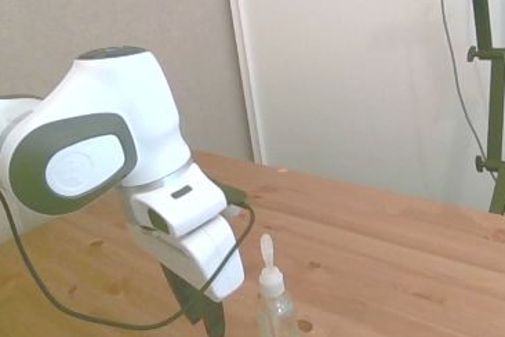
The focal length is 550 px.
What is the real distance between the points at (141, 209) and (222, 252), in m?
0.091
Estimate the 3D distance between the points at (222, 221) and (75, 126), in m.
0.168
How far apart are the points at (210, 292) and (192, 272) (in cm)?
3.2
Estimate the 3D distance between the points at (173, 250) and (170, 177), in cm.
8.8
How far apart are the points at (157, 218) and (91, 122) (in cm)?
11.7
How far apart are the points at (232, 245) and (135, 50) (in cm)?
21.1
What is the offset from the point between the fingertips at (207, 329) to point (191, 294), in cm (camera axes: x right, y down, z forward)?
-2.1, -3.8, 0.7
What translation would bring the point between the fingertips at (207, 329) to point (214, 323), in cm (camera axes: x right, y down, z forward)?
1.2, -2.3, -3.8
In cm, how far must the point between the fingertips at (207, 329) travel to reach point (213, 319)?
5.1
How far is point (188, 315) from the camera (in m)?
0.654
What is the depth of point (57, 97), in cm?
49.5
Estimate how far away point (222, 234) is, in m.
0.531
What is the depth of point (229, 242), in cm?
53.4
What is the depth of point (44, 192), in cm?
46.2
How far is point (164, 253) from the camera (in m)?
0.602
